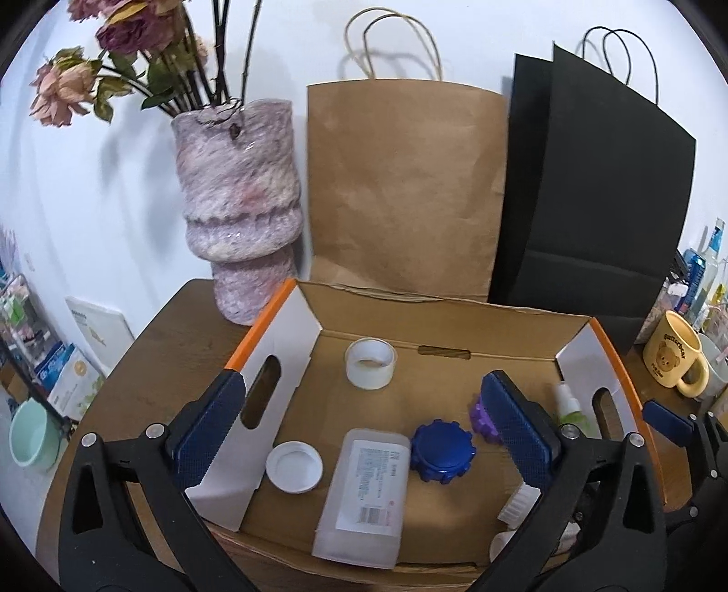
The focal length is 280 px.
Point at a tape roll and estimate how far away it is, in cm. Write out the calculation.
Pixel: (371, 363)
Opposite edges: (371, 338), (371, 390)
Apparent size = 390 - 338 = 52 px
True size ~ 4.8 cm
Distance = focal length * true size / apparent size = 280 * 4.8 / 52 = 25.8 cm
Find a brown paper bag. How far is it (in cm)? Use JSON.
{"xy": [405, 182], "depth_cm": 24.7}
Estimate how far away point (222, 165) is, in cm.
19.3
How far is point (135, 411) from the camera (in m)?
0.189
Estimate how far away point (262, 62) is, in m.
0.232
